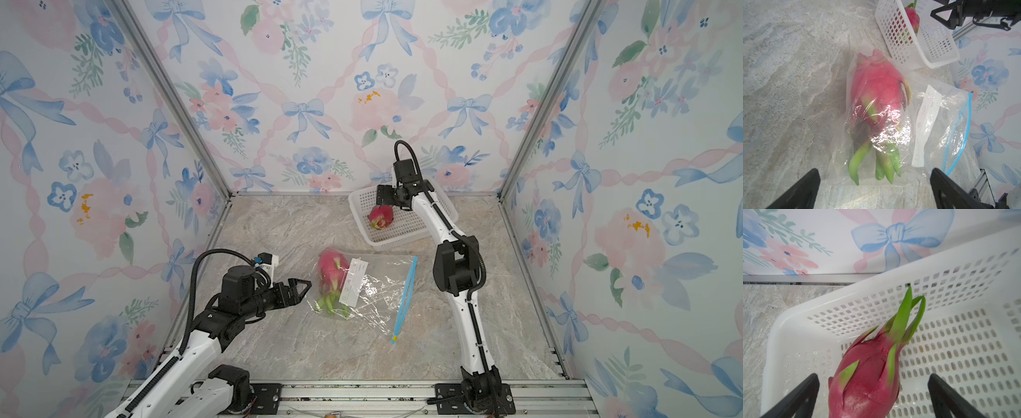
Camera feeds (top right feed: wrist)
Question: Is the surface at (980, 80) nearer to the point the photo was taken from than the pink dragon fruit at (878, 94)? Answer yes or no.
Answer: No

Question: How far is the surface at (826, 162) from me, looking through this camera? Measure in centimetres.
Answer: About 18.4 cm

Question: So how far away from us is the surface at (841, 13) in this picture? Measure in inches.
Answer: About 11.4 in

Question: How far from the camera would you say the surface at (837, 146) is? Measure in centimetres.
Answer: About 20.1 cm

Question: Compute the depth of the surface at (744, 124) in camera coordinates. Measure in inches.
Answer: About 5.4 in

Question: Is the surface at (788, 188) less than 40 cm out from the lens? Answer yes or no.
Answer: Yes

